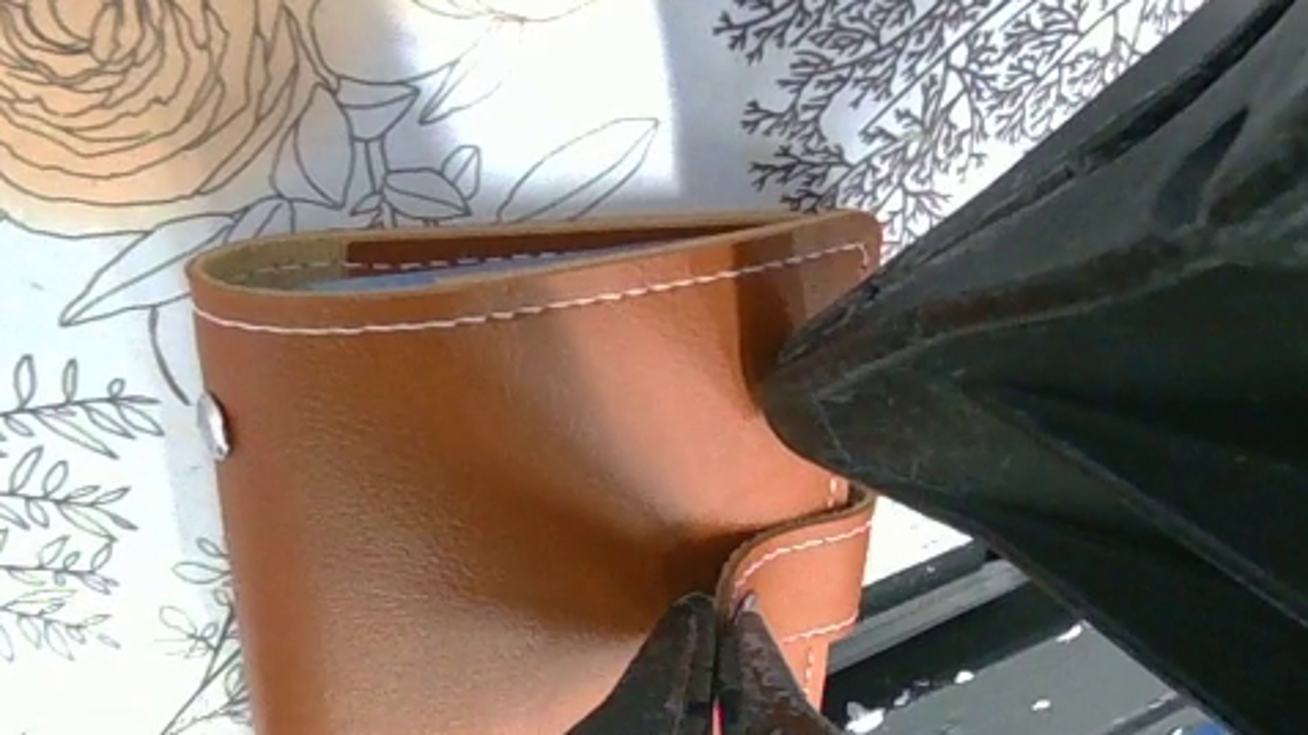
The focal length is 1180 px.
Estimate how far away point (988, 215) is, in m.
0.106
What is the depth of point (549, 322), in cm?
12.1
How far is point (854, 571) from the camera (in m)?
0.162
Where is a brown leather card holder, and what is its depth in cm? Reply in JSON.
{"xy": [508, 470], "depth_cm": 12.7}
